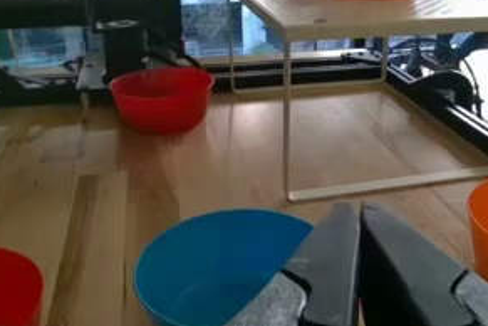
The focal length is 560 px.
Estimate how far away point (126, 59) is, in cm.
71.9
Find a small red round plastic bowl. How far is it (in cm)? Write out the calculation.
Pixel: (153, 105)
Edges: (114, 100), (208, 100)
Size in pixels = 208 - 114 = 94 px
Physical size: about 10.1 cm
Distance = focal length * physical size / size in pixels = 560 * 10.1 / 94 = 60.2 cm
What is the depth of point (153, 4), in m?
0.70
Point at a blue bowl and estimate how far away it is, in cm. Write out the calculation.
Pixel: (212, 261)
Edges: (151, 315), (269, 212)
Size in pixels = sqrt((269 - 151)^2 + (315 - 212)^2) = 157 px
Physical size: about 9.9 cm
Distance = focal length * physical size / size in pixels = 560 * 9.9 / 157 = 35.3 cm
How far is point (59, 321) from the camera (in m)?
0.34
